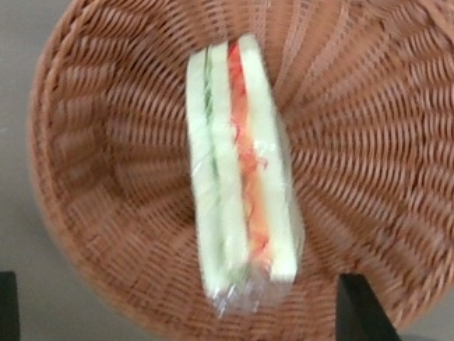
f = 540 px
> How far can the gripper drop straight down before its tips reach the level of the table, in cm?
22.5
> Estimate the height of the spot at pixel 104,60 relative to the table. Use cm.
2.5
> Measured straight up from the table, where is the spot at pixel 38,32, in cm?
0.0
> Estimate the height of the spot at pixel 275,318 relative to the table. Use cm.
3.5
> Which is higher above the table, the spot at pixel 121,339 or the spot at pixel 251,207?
spot at pixel 251,207
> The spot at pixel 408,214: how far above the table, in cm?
1.8
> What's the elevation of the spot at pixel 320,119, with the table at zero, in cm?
1.6
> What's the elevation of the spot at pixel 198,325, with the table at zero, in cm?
4.6
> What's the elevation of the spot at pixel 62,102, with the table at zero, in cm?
4.3
